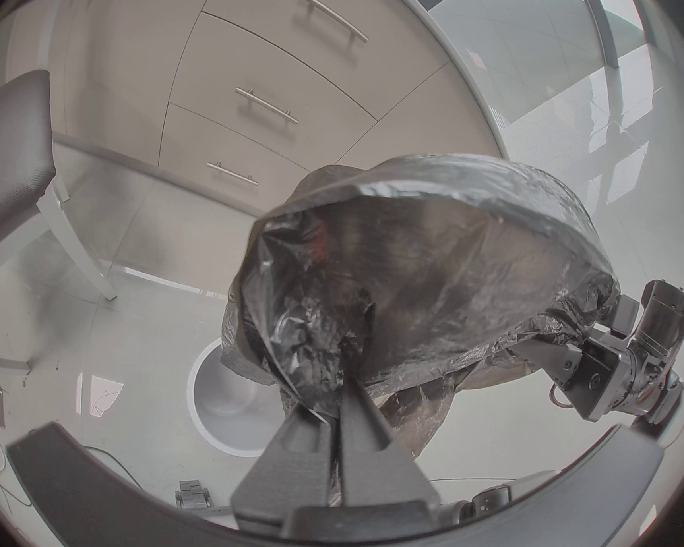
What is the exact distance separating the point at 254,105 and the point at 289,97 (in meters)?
0.082

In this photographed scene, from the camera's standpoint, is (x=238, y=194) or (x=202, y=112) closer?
(x=202, y=112)

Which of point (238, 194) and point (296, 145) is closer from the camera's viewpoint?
point (296, 145)

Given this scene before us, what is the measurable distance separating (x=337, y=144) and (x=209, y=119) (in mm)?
327

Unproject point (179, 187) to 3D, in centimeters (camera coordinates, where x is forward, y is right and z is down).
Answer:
(55.8, -57.3, -30.1)

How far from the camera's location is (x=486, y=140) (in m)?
0.426

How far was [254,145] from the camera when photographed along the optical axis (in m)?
0.442

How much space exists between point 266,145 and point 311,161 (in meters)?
0.127

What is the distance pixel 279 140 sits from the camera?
43.8 cm

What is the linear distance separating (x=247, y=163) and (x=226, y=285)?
1.219 feet

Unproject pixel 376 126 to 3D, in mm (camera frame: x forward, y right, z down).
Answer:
(420, 88, -352)

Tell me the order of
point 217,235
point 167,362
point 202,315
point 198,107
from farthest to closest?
point 217,235
point 202,315
point 167,362
point 198,107

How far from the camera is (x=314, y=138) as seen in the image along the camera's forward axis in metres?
0.445

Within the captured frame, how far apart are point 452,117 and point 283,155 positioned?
44.1 cm

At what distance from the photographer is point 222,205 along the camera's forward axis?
66.2 centimetres

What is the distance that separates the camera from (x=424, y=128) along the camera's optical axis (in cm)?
42.0

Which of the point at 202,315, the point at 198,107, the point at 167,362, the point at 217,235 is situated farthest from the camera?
the point at 217,235

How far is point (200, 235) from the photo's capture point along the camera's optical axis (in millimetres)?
573

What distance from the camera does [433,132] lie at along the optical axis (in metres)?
0.428

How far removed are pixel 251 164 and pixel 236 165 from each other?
0.149 ft

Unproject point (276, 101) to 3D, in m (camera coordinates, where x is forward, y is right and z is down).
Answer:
(0.349, -0.140, -0.378)

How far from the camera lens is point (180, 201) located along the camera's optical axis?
54.9 centimetres

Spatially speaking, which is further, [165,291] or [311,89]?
[165,291]
